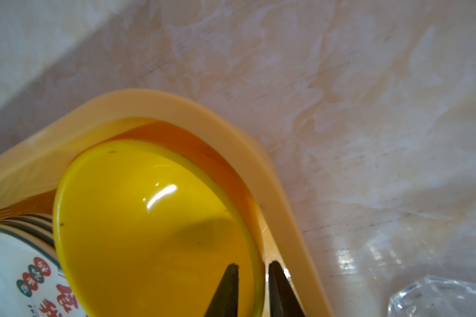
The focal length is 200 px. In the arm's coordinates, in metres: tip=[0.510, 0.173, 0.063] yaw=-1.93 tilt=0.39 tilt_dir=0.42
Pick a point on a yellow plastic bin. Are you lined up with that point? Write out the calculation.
Yellow plastic bin: pixel (21, 176)
Going straight down, the gripper lands at: (250, 272)
Gap right in the image: about -0.106 m
Gap up in the image: about 0.043 m
Image right, in the arm's axes = (cos(yaw), sin(yaw)) = (cos(-1.93), sin(-1.93)) = (-0.352, -0.936)
Image up, in the arm's axes = (-sin(yaw), cos(yaw)) = (0.936, -0.352)
Move = gap right * image right + gap up * image up = -0.106 * (-0.352, -0.936) + 0.043 * (0.936, -0.352) = (0.078, 0.084) m
New position = tip + move = (0.510, 0.173) + (0.078, 0.084) = (0.588, 0.257) m
Distance to move = sqrt(0.078^2 + 0.084^2) = 0.115 m
Lined up (within 0.02 m)? 0.115 >= 0.02, so no
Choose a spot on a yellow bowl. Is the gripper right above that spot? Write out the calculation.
Yellow bowl: pixel (170, 242)
Going straight down, the gripper lands at: (250, 272)
Gap right in the image: about -0.063 m
Gap up in the image: about -0.009 m (measured parallel to the ground, though from here the point appears above the landing spot)
Image right, in the arm's axes = (cos(yaw), sin(yaw)) = (cos(-1.93), sin(-1.93)) = (-0.352, -0.936)
Image up, in the arm's axes = (-sin(yaw), cos(yaw)) = (0.936, -0.352)
Move = gap right * image right + gap up * image up = -0.063 * (-0.352, -0.936) + (-0.009) * (0.936, -0.352) = (0.014, 0.062) m
New position = tip + move = (0.510, 0.173) + (0.014, 0.062) = (0.524, 0.235) m
Distance to move = sqrt(0.014^2 + 0.062^2) = 0.064 m
Lined up (within 0.02 m)? 0.064 >= 0.02, so no
